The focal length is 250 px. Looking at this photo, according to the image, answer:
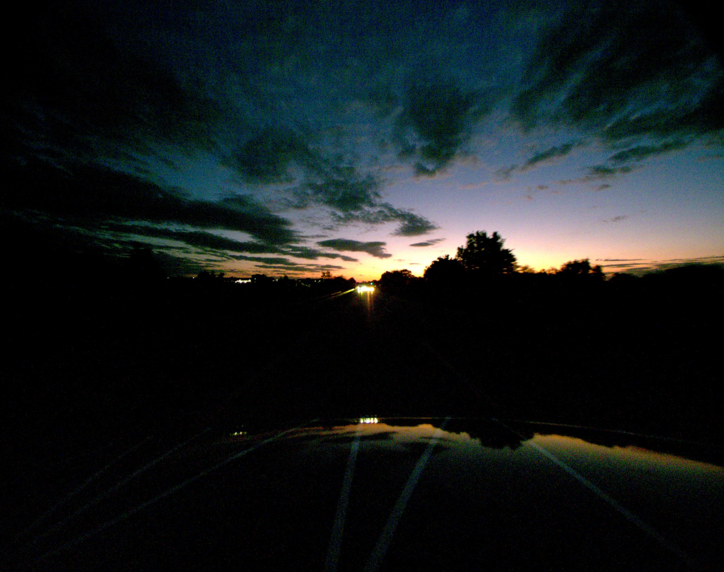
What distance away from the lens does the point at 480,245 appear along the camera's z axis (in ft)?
149

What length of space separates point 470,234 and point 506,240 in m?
6.04

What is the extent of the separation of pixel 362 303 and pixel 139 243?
4670 centimetres

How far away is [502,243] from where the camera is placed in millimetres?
40148

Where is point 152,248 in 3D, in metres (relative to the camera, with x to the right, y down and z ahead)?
(-38.26, -7.22, 46.13)

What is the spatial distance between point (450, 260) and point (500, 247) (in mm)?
21958

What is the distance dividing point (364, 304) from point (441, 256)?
5161cm

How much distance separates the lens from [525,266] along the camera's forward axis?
3364 centimetres

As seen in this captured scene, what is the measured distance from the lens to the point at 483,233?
43.9 meters

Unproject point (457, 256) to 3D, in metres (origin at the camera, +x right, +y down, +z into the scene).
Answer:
(19.19, -6.60, 51.94)

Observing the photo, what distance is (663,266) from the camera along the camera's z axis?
119ft

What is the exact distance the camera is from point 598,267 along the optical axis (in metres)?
76.6

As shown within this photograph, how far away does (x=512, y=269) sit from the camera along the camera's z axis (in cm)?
3868

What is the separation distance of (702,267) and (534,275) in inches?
552

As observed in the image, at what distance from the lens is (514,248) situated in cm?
4309

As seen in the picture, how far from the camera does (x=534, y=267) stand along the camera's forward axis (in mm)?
32976

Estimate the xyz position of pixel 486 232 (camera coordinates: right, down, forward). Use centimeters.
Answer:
(2161, -992, 4467)
